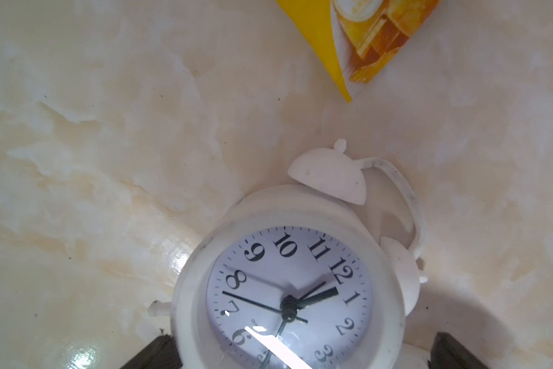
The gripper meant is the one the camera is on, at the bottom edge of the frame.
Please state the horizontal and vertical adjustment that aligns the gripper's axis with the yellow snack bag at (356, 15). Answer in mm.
right: 20 millimetres; up: 101 millimetres
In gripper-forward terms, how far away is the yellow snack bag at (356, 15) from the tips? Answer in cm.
4.7 centimetres
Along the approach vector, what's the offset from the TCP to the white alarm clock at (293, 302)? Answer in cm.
1.2 centimetres
